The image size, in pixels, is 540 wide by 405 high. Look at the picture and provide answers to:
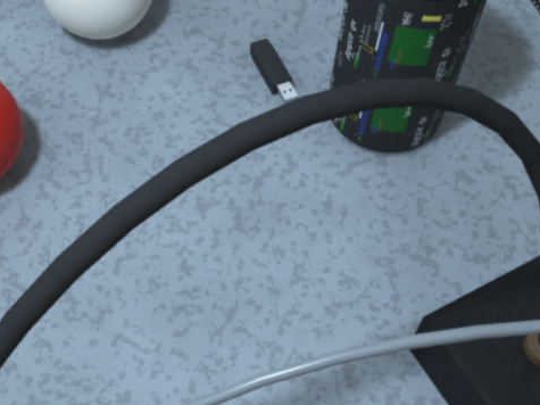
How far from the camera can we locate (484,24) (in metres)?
0.544

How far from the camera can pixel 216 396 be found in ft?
0.843

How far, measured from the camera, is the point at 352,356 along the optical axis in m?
0.256

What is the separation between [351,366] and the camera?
41.4cm

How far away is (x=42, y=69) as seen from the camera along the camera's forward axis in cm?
50.4

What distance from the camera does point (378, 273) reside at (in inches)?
17.45

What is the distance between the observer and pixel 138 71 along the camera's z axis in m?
0.508

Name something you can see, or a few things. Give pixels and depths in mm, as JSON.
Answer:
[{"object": "plug", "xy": [273, 69], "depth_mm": 501}, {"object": "can", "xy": [410, 11], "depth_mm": 393}]
